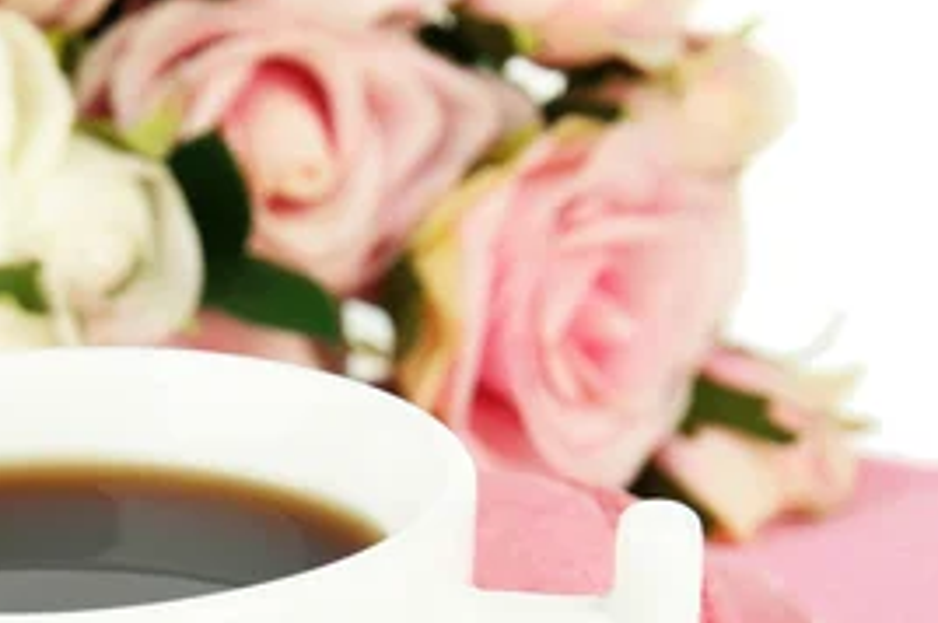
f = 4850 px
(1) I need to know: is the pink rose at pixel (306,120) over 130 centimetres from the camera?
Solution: No.
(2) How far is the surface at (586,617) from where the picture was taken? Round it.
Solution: Around 43 centimetres.
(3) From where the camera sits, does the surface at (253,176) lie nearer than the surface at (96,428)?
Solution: No.
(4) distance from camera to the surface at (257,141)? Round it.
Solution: Around 67 centimetres.
